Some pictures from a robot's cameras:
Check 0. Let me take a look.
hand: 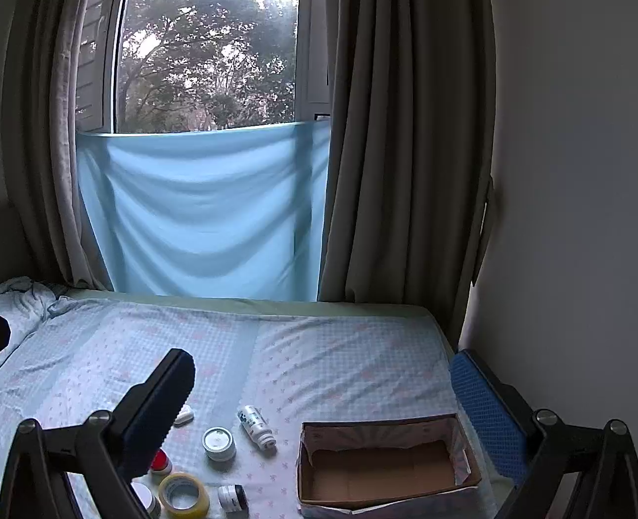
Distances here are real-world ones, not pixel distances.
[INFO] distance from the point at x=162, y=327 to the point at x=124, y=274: 603 mm
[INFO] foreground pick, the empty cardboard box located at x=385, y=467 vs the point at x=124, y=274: The empty cardboard box located at x=385, y=467
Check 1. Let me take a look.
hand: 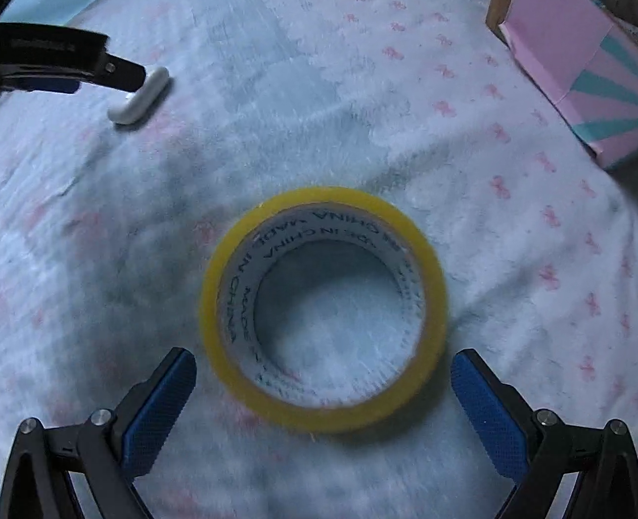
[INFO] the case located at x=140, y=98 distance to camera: 182 mm
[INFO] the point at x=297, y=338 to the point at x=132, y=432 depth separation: 88 mm
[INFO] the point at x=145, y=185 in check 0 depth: 1126 mm
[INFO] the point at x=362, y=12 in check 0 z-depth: 708 mm
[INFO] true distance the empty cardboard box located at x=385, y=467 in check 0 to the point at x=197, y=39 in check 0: 1554 mm
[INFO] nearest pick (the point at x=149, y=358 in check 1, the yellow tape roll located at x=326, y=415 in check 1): The yellow tape roll located at x=326, y=415 in check 1
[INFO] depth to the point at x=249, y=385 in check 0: 709 mm
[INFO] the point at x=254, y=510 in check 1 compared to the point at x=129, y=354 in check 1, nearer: The point at x=254, y=510 in check 1
